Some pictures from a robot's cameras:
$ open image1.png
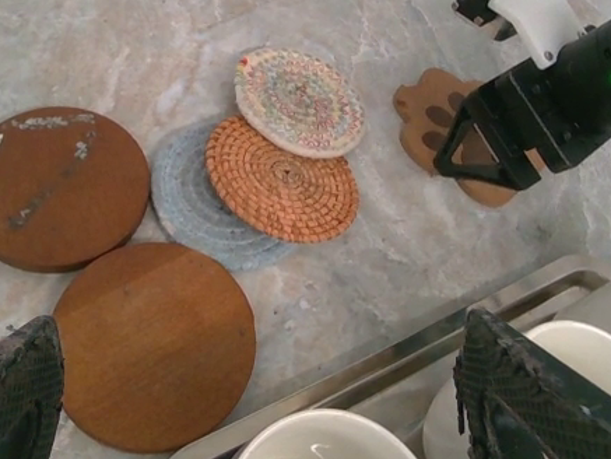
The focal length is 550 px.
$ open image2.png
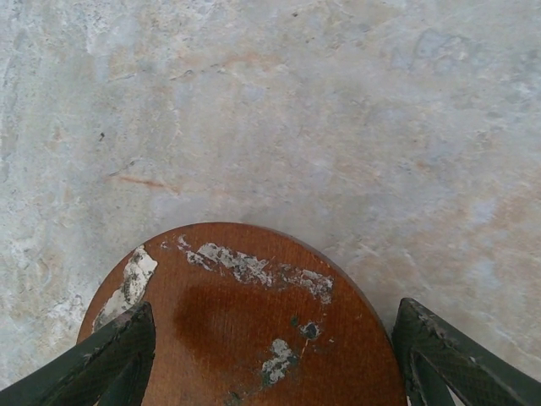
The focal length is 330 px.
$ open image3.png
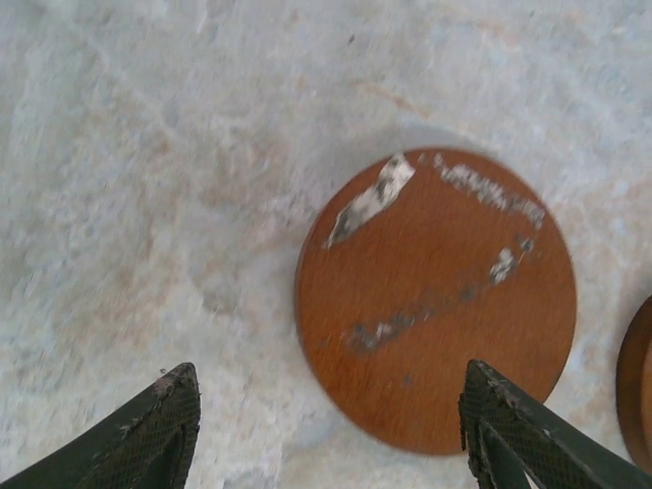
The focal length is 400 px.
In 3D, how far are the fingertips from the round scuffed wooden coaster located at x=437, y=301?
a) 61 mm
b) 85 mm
a
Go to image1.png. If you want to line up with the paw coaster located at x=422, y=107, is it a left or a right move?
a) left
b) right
b
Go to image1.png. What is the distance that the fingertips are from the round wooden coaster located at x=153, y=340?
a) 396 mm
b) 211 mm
b
